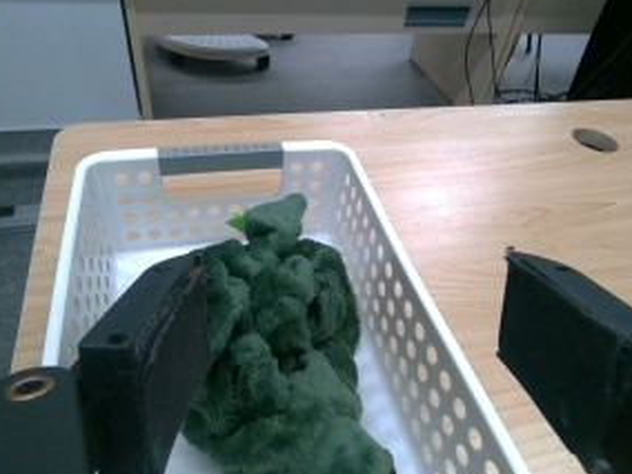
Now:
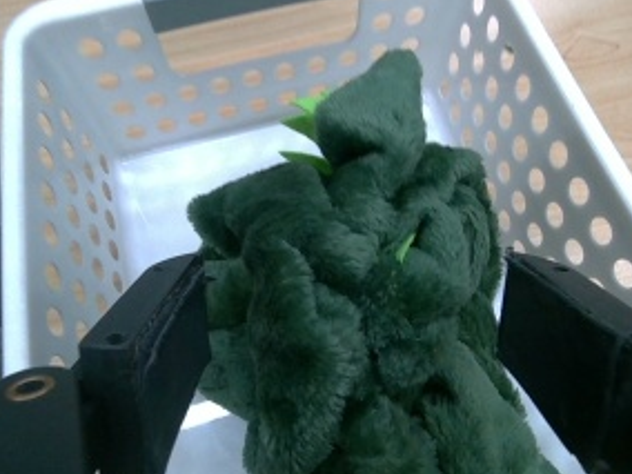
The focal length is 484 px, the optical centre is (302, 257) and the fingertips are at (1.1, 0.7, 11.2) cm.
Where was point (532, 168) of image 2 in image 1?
[379, 281]
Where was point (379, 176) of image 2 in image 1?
[272, 242]
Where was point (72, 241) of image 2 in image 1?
[86, 296]
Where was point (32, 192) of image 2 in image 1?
[75, 253]
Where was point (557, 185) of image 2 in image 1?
[389, 289]
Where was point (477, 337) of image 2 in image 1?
[336, 362]
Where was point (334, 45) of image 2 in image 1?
[267, 196]
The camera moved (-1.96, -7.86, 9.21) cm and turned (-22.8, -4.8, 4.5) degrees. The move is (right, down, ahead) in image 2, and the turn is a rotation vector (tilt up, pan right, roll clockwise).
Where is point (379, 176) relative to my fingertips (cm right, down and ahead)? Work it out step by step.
Match in image 1: (272, 242)
Lens distortion: small
With the camera's turn undone = (272, 242) rotated by (22.8, 4.8, -4.5) degrees = (303, 37)
Disparity in y = 37 - 176 = -139 px
Pixels from centre = 37 - 257 = -220 px
Depth = (focal length * move down - pixels from centre * move ahead) / disparity = (484 * (-7.86) - (-220) * 9.21) / (-139) = (-3804.24 - (-2026.2)) / (-139) = -1778.04 / (-139) = 12.8 cm
Right of the camera = (x - centre x) * depth / focal length = (379 - 302) * 12.8 / 484 = 2.0 cm
Down from the camera = (y - centre y) * depth / focal length = (176 - 257) * 12.8 / 484 = -2.1 cm
From the fingertips = (right, down, depth) - fingertips = (2.0, -2.1, 12.8) - (1.1, 0.7, 11.2) = (0.9, -2.8, 1.6) cm
Between the fingers? no
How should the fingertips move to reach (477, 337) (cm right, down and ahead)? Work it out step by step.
Match in image 1: (336, 362)
Lens distortion: small
With the camera's turn undone = (336, 362) rotated by (22.8, 4.8, -4.5) degrees = (378, 162)
Disparity in y = 162 - 337 = -175 px
Pixels from centre = 162 - 257 = -95 px
Depth = (focal length * move down - pixels from centre * move ahead) / disparity = (484 * (-7.86) - (-95) * 9.21) / (-175) = (-3804.24 - (-874.95)) / (-175) = -2929.29 / (-175) = 16.7 cm
Right of the camera = (x - centre x) * depth / focal length = (477 - 302) * 16.7 / 484 = 6.0 cm
Down from the camera = (y - centre y) * depth / focal length = (337 - 257) * 16.7 / 484 = 2.8 cm
From the fingertips = (right, down, depth) - fingertips = (6.0, 2.8, 16.7) - (1.1, 0.7, 11.2) = (4.9, 2.1, 5.5) cm
Between the fingers? no
